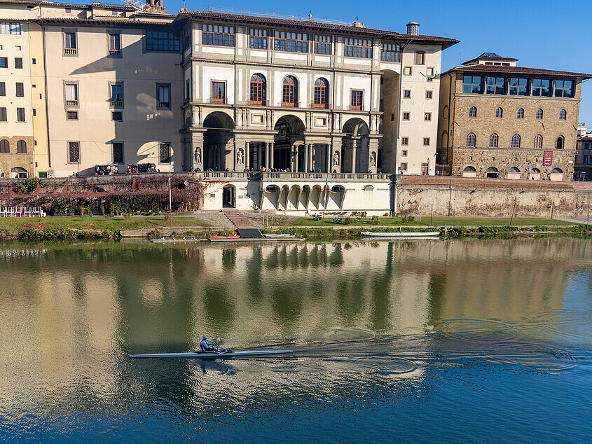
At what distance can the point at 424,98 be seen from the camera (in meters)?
68.4

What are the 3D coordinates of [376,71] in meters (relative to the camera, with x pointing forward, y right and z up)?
(63.34, 10.46, 19.65)

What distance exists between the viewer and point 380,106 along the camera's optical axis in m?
69.8

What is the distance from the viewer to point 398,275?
3785 centimetres

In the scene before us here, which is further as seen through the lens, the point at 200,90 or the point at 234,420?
the point at 200,90

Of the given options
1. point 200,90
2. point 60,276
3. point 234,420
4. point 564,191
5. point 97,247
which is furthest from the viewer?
point 564,191

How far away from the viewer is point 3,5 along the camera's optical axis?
2266 inches

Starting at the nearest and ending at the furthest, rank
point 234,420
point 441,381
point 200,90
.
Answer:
point 234,420
point 441,381
point 200,90

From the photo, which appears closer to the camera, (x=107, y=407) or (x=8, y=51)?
(x=107, y=407)

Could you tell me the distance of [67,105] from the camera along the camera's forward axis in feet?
196

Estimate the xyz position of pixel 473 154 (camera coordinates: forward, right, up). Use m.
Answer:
(71.76, 25.90, 9.90)

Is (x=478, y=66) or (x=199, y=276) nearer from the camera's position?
(x=199, y=276)

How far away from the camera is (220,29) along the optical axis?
5641 centimetres

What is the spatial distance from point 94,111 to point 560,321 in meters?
55.8

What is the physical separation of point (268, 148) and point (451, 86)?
97.1 ft

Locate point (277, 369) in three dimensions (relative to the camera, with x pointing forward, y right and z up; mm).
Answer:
(20409, -828, -6346)

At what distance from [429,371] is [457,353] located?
2.65 metres

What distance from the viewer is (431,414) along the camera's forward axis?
18140 millimetres

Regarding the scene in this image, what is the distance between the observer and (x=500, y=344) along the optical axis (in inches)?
959

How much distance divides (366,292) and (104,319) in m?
17.0

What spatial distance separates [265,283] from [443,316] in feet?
39.9

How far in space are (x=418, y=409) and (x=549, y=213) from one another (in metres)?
61.1

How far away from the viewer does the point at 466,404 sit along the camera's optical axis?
18955 millimetres
